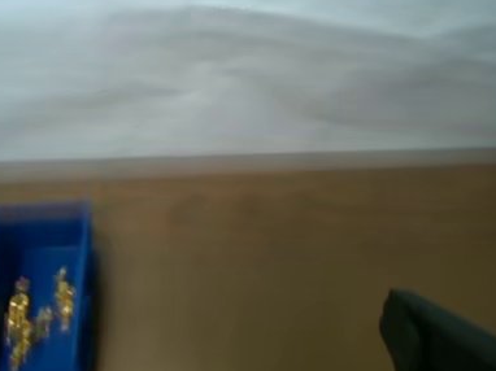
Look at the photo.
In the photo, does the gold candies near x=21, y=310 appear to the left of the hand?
yes
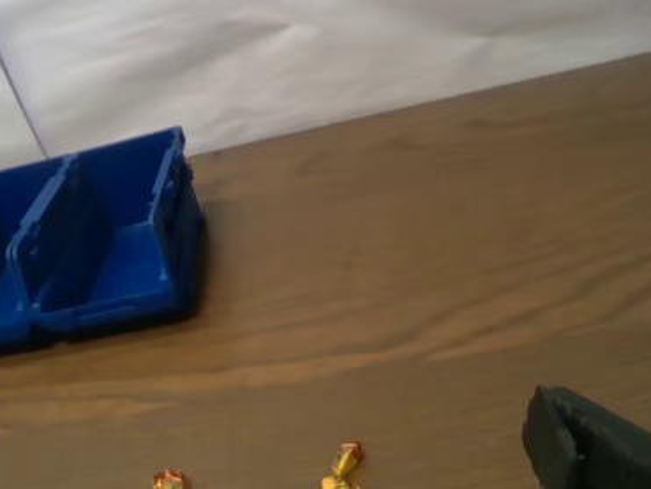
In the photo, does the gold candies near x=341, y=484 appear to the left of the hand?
no
